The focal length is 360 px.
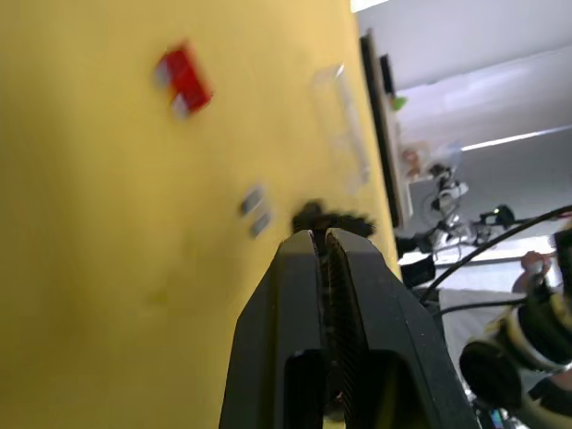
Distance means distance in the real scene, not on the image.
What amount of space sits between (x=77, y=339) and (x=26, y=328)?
0.034 ft

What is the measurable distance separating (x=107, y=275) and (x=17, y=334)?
0.021 m

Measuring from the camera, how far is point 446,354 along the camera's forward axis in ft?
0.200

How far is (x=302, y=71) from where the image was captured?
0.267 metres

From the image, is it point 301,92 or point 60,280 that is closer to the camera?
point 60,280

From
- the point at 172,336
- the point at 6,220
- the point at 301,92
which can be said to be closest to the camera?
the point at 6,220

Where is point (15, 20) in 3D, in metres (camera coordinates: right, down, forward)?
(-0.054, -0.038, 0.070)

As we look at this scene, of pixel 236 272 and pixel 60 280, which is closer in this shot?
pixel 60 280

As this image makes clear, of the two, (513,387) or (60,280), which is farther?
(513,387)

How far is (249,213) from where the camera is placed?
0.477ft

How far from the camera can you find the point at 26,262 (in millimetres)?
65

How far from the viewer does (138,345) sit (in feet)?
0.271

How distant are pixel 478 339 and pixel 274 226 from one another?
1.123 ft

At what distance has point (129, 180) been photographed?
0.300 ft

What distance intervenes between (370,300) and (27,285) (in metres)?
0.062

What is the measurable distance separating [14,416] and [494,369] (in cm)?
42.1

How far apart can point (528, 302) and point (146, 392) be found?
384mm

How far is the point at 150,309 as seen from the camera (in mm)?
89

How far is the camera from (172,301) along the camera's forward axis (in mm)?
96

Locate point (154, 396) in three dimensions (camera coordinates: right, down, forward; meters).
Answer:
(-0.030, 0.042, 0.083)

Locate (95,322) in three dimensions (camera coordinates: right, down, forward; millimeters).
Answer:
(-40, 23, 75)

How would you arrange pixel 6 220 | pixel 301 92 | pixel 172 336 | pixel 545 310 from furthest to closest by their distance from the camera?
pixel 545 310 > pixel 301 92 > pixel 172 336 > pixel 6 220

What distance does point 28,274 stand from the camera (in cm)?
6.5
